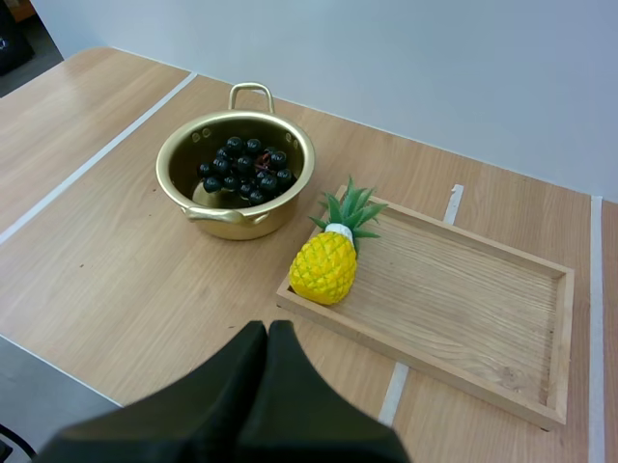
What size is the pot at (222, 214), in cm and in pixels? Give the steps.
Actual size ≈ 16.1 cm
Edges: (198, 118), (284, 222)
Apparent size = √((284 − 198)² + (222 − 118)²) = 135 px
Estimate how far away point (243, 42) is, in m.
0.54
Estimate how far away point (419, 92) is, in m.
0.48
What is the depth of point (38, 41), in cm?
203.4
